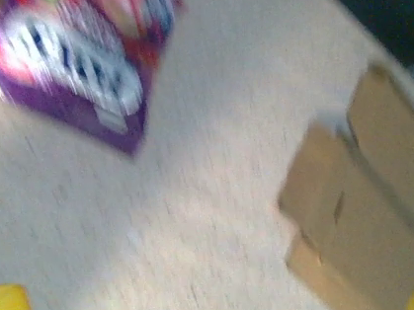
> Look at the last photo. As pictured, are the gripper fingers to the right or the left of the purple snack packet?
right
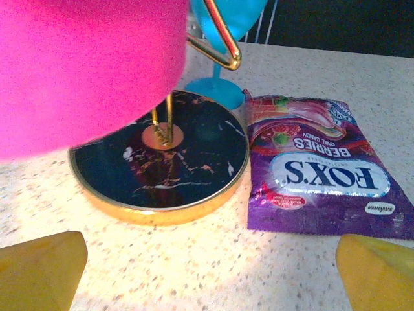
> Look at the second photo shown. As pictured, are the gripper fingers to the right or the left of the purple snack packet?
left
